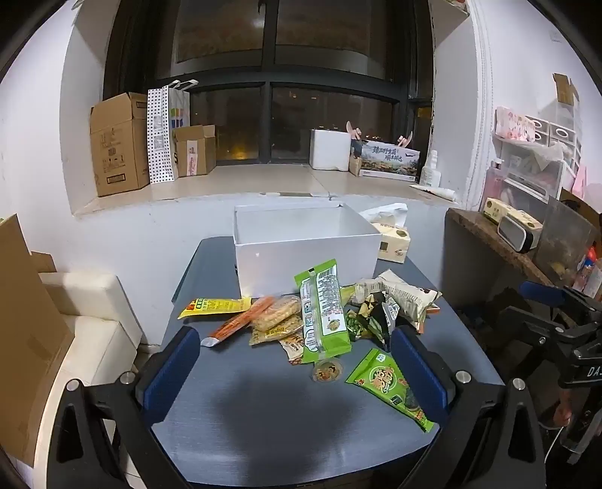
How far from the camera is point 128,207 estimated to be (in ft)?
1.85

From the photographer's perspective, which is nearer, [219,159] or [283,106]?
[283,106]

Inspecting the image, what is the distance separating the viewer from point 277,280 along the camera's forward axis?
43.3cm

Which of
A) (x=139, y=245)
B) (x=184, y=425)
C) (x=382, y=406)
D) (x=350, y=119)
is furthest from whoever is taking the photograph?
(x=350, y=119)

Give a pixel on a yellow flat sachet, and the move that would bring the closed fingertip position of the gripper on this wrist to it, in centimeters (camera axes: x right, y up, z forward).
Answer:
(215, 306), offset (-13.9, -4.4, 24.3)

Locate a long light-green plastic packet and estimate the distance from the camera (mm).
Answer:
(324, 316), 319 mm

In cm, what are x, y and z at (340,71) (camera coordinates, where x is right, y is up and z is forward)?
(21.2, 92.4, 83.4)

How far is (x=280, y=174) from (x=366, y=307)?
0.65 metres

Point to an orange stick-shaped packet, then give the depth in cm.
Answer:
(241, 324), 32.8 cm

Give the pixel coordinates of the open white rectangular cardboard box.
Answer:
[305,256]

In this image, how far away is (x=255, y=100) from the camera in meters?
0.91

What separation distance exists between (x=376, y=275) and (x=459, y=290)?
78.9 centimetres

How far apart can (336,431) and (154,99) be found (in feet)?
3.49

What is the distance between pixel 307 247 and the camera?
1.337 feet

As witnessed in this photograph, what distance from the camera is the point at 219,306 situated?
377mm

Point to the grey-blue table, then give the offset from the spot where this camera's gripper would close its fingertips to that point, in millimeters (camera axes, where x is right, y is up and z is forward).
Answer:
(263, 421), offset (-41, -169, 109)

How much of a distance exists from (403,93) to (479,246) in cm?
87.7

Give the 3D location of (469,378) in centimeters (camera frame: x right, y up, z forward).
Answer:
(6.5, -4.5, 6.0)

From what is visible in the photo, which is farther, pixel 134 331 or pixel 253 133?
pixel 253 133

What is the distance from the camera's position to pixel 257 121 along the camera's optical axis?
972 millimetres

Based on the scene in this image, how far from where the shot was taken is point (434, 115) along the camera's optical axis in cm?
74.7

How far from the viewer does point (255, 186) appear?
67.3cm
